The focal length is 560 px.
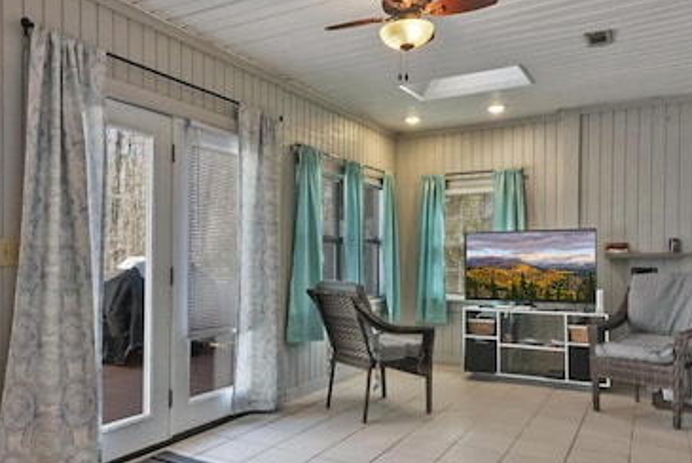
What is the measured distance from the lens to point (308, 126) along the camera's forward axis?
15.7 feet

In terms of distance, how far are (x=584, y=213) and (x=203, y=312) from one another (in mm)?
3692

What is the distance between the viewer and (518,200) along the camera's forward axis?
561 centimetres

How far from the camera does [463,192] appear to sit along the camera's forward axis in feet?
19.9

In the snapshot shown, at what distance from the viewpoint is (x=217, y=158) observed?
12.5 ft

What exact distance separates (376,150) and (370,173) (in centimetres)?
29

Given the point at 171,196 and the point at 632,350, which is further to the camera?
the point at 632,350

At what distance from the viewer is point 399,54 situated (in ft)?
12.9

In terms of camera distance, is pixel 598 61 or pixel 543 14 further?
pixel 598 61

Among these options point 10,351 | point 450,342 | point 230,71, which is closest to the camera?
point 10,351

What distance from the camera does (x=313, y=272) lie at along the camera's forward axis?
4.52 metres

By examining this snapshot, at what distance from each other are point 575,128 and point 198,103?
360cm

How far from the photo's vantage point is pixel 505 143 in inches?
230

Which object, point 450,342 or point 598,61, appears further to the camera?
point 450,342

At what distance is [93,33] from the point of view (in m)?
2.92

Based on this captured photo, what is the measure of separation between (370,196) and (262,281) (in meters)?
2.20

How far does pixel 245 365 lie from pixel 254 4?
2343 mm

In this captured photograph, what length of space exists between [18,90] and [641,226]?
4938mm

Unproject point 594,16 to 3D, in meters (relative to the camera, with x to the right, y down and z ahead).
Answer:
(1.39, -1.21, 3.36)

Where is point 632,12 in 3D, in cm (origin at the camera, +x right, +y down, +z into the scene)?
(158, -121, 332)

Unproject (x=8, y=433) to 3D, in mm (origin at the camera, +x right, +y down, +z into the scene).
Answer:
(-1506, 899, 2355)

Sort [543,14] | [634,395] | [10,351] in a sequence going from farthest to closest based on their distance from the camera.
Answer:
[634,395]
[543,14]
[10,351]

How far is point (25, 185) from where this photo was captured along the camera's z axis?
246cm
